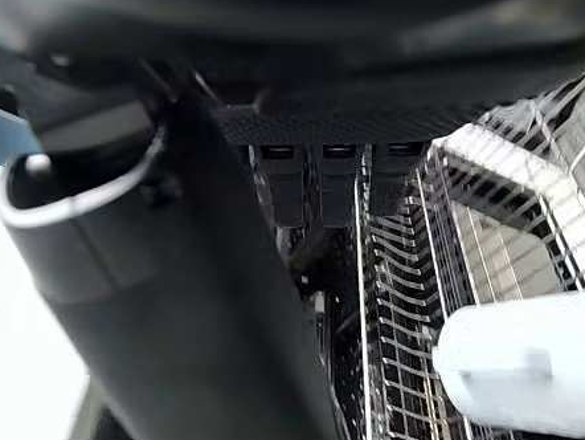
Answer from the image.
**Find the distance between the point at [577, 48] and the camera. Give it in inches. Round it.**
Its depth is about 2 inches.

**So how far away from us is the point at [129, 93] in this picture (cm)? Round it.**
I'd say 5 centimeters.

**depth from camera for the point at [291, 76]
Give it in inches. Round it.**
Maybe 2 inches.

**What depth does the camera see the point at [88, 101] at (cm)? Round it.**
Close to 5 centimeters.

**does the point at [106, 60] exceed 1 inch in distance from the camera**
yes

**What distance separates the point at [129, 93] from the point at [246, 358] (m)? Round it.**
Approximately 0.04 meters.

